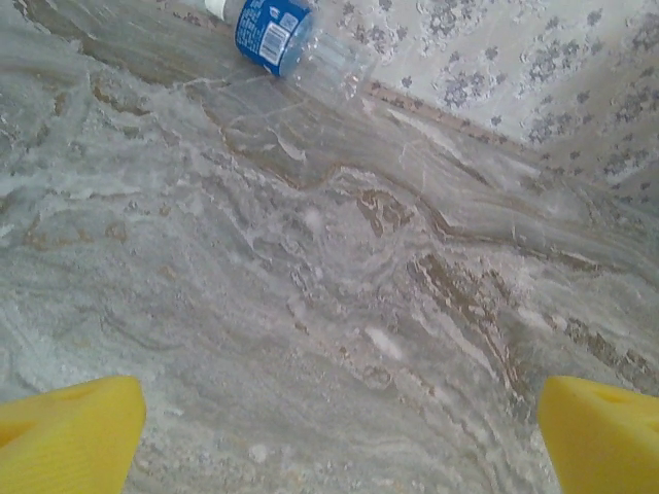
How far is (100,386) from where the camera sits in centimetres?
8.1

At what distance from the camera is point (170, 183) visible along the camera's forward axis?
11.65 inches

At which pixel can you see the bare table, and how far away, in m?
(340,309), 0.298 m

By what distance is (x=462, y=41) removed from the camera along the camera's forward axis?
0.388 meters

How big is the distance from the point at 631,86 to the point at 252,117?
381 mm

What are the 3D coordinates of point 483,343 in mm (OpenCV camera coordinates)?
(122, 78, 330)

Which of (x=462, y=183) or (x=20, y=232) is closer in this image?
(x=20, y=232)

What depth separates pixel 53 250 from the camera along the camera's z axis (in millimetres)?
247

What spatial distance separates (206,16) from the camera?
38.7cm

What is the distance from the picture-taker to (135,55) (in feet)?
1.113

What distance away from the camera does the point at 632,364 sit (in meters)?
0.379

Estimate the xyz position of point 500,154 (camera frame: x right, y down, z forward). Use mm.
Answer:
(190, -106, 459)

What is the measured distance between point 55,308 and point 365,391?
0.199 meters

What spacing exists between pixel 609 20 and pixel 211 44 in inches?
14.21

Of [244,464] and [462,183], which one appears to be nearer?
[244,464]

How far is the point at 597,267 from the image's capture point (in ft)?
1.405

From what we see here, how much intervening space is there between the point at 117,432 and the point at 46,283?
0.655 ft

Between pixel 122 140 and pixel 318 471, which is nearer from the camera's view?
pixel 318 471

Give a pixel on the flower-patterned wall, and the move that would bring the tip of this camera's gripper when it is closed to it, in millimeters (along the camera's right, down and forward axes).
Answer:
(515, 61), offset (179, -221, 306)
